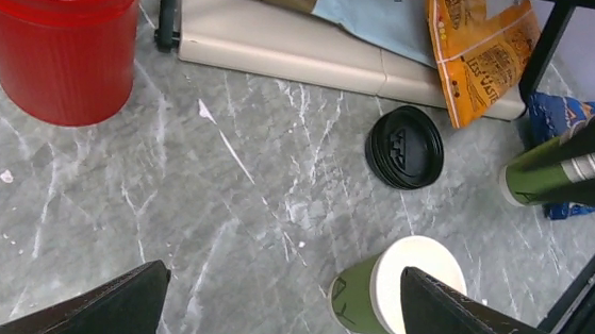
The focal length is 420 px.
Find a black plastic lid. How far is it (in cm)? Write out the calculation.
Pixel: (403, 147)
Endpoints: (386, 114), (423, 186)
Apparent size = sqrt((423 - 386)^2 + (186 - 114)^2) = 81 px
Physical size: about 9.1 cm
Distance = focal length * physical size / apparent size = 420 * 9.1 / 81 = 47.2 cm
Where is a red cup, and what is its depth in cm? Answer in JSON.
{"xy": [61, 52], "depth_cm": 26.5}
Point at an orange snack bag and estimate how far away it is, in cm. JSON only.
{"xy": [484, 31], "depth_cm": 51.3}
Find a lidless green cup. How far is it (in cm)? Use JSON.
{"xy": [364, 296], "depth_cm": 33.0}
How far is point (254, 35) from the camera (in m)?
0.419
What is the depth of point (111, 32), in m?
0.266
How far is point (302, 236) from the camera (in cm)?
42.1
